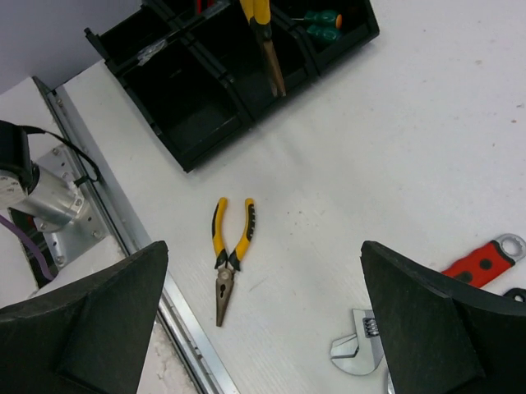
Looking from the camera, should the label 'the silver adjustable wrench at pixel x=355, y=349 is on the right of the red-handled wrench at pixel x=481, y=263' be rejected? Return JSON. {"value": "yes"}
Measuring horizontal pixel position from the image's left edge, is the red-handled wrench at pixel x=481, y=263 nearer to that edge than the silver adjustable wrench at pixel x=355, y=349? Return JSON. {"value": "no"}
